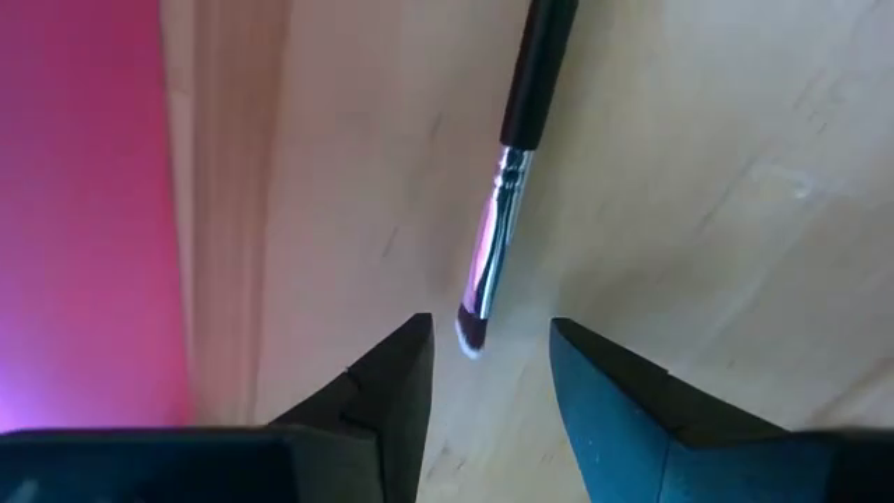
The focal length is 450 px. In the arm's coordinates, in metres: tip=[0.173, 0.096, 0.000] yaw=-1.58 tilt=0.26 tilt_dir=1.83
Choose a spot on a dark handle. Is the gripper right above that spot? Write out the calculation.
Dark handle: at (532, 90)
Spot straight below the gripper: (494, 328)
Error right in the picture: about 0.006 m
Error up in the picture: about 0.056 m
Picture right, in the arm's axes = (cos(yaw), sin(yaw)) = (cos(-1.58), sin(-1.58)) = (-0.009, -1.000)
Picture up, in the arm's axes = (-sin(yaw), cos(yaw)) = (1.000, -0.009)
Move = error right * picture right + error up * picture up = 0.006 * (-0.009, -1.000) + 0.056 * (1.000, -0.009) = (0.056, -0.007) m
New position = tip + move = (0.173, 0.096) + (0.056, -0.007) = (0.229, 0.089) m
Length of the move = sqrt(0.056^2 + (-0.007)^2) = 0.056 m
Lined up (within 0.02 m)? 0.056 >= 0.02, so no
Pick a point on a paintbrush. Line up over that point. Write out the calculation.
Paintbrush: at (495, 243)
Spot straight below the gripper: (494, 328)
Error right in the picture: about 0.000 m
Error up in the picture: about 0.024 m
Picture right, in the arm's axes = (cos(yaw), sin(yaw)) = (cos(-1.58), sin(-1.58)) = (-0.009, -1.000)
Picture up, in the arm's axes = (-sin(yaw), cos(yaw)) = (1.000, -0.009)
Move = error right * picture right + error up * picture up = 0.000 * (-0.009, -1.000) + 0.024 * (1.000, -0.009) = (0.024, 0.000) m
New position = tip + move = (0.173, 0.096) + (0.024, 0.000) = (0.197, 0.096) m
Length of the move = sqrt(0.024^2 + 0.000^2) = 0.024 m
Already lined up (within 0.02 m)? 0.024 >= 0.02, so no
